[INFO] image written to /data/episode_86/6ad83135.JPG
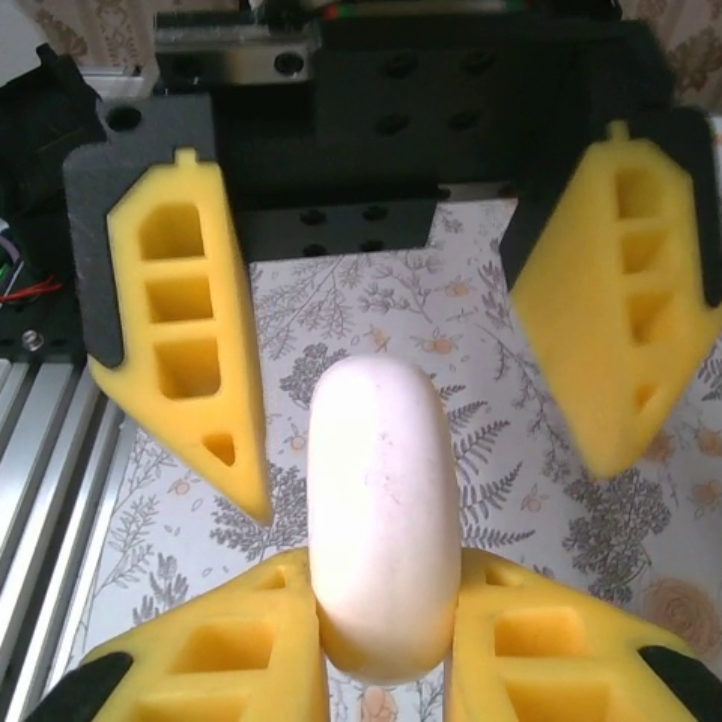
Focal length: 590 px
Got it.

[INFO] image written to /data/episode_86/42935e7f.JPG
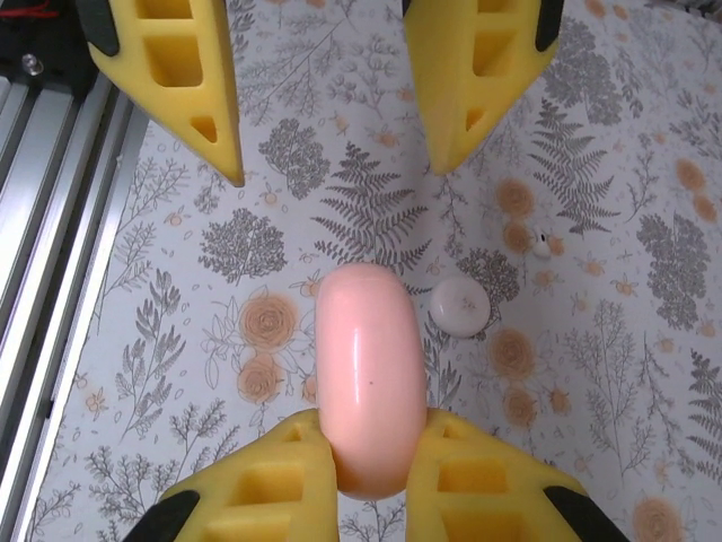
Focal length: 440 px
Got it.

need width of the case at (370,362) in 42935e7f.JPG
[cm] 2.0 cm
